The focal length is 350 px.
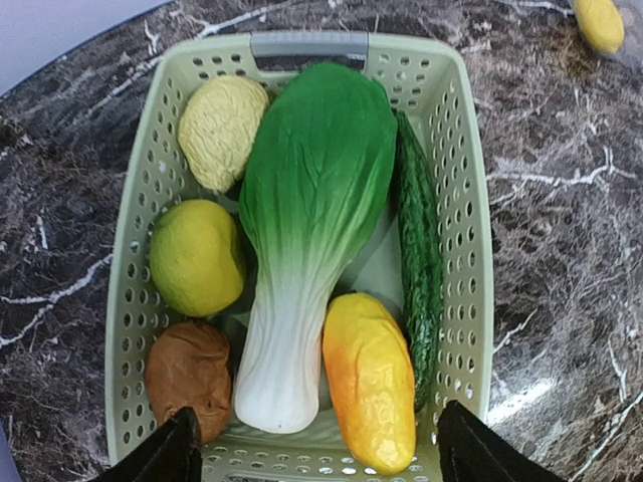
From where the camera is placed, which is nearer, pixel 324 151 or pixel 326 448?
pixel 324 151

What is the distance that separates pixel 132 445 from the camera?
167mm

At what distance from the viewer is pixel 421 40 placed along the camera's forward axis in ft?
0.652

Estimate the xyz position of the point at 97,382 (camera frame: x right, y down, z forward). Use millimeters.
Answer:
(-184, 120, 239)

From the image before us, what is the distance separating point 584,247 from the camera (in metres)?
0.247

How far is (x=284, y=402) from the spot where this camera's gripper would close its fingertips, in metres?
0.097

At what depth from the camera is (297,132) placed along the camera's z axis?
19.9cm

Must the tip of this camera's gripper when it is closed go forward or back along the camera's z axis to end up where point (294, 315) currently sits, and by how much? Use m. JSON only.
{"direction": "forward", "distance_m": 0.100}

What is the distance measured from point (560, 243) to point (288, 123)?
24.7 cm

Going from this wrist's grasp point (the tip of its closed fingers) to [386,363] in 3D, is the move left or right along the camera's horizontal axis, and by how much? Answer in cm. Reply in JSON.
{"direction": "right", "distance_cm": 3.8}

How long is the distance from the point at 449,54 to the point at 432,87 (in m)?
0.037

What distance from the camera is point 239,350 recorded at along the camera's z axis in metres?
0.240

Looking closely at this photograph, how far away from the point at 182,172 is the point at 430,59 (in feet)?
0.654

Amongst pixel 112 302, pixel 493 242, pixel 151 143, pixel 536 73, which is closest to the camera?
pixel 112 302

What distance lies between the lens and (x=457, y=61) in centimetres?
19.4

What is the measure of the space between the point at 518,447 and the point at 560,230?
18.9cm

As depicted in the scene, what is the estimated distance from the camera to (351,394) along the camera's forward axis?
0.592 ft

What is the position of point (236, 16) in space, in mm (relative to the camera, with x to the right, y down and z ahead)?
(-84, -247, 315)

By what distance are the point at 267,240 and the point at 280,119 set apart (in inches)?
2.99

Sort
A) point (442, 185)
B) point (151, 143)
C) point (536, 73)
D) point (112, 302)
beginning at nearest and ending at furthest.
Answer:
point (112, 302)
point (151, 143)
point (442, 185)
point (536, 73)

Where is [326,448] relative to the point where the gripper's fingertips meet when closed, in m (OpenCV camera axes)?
(0.007, 0.094, 0.125)

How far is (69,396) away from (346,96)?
0.334 metres

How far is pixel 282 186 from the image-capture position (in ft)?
0.644

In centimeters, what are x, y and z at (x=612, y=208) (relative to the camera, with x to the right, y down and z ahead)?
(30.0, -3.4, 25.3)

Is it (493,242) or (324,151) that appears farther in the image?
(493,242)

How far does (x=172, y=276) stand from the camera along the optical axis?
18.4 centimetres

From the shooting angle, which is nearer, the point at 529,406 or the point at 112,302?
the point at 112,302
